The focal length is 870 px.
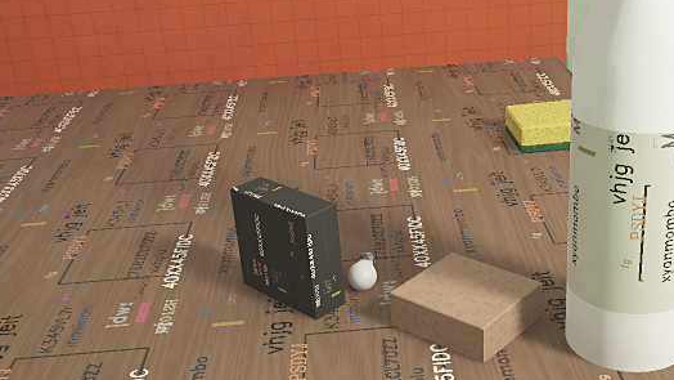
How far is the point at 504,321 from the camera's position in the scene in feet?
1.749

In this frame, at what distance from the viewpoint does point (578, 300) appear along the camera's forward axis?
20.18 inches

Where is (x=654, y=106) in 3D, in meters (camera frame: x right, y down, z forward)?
(0.162, -0.043, 0.439)

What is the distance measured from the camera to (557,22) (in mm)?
1102

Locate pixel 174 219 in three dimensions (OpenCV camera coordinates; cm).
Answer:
(-13.8, 2.5, 75.8)

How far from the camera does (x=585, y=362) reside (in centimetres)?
51.8

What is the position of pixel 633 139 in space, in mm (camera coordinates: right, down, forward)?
(155, -26, 449)

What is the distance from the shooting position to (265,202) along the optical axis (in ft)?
1.924

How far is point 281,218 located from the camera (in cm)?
57.8

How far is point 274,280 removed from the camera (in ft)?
2.002

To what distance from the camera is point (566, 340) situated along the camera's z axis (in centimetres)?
54.1

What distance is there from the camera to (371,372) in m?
0.530
